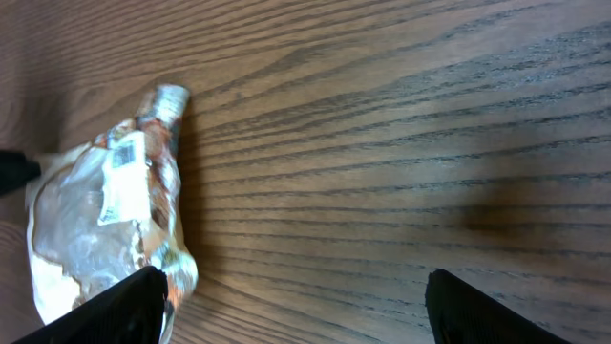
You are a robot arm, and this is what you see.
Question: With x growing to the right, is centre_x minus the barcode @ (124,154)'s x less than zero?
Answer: No.

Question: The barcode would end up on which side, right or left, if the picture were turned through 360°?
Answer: Left.

